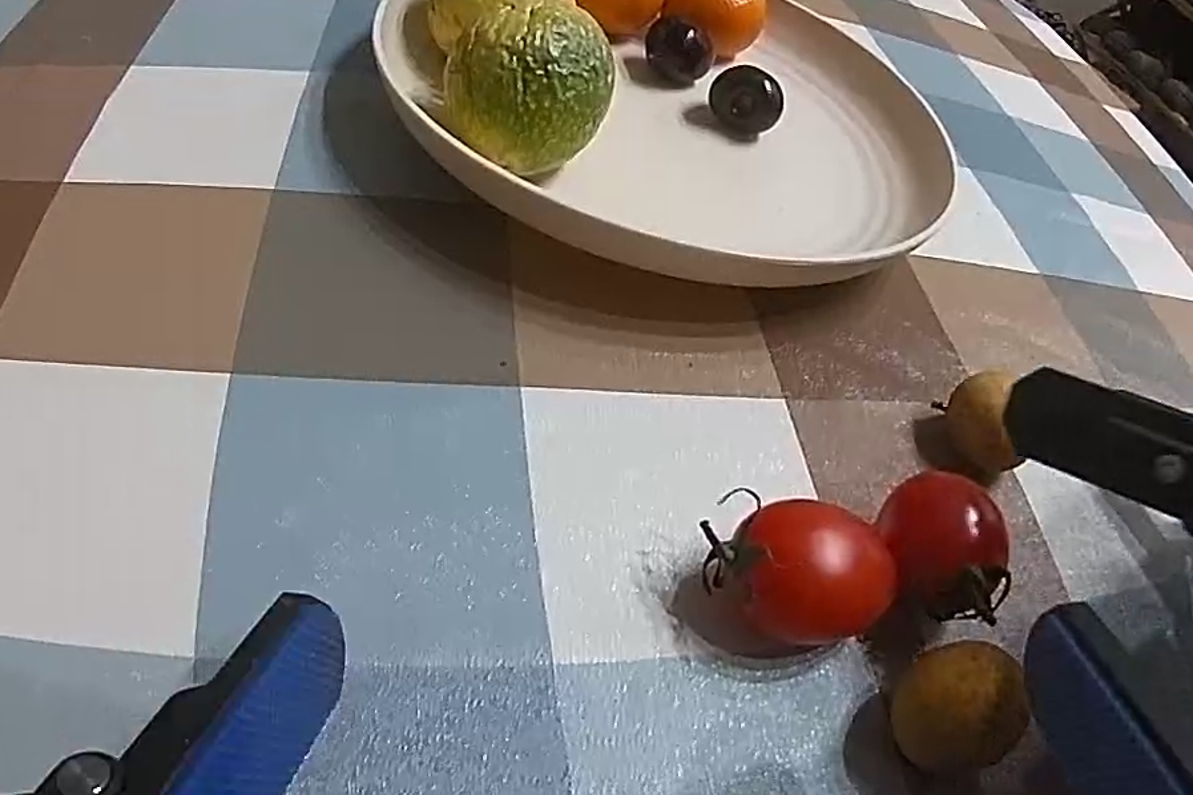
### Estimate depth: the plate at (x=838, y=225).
It's 12.5 inches away.

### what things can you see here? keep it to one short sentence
there's a plate with a bumpy green and yellow gourd-like thing, orange fruits and two dark round fruits, plus two red tomatoes, two small brownish fruits and gripper fingers on a checked tablecloth.

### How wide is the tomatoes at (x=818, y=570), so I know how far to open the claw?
That'd be about 1.9 inches.

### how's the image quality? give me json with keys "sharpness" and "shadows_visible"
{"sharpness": "a bit soft", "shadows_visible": true}

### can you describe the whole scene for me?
a table is covered with a checked cloth in blue, brown and white, with a pale plate of produce towards the back. two red tomatoes and two small brownish round fruits sit on the cloth near the front right. dark and blue gripper parts poke in from the edges.

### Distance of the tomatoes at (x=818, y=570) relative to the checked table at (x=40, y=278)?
~9.3 inches

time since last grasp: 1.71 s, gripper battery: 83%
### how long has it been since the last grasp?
it's been 1.71 s since the last grasp.

